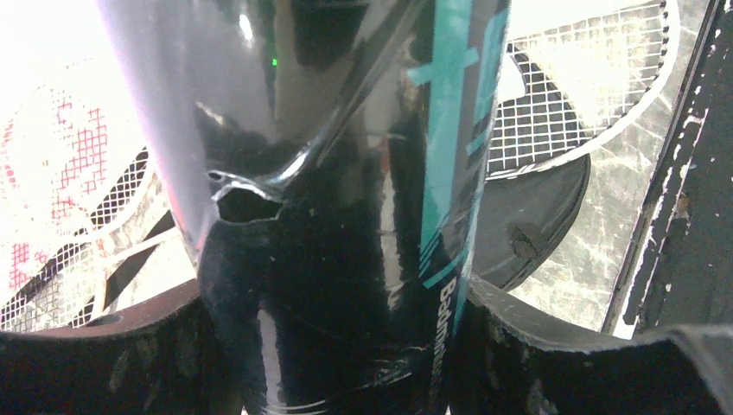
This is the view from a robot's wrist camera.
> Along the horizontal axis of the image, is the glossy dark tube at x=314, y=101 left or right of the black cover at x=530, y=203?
left
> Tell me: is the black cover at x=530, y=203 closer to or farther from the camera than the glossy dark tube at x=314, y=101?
farther
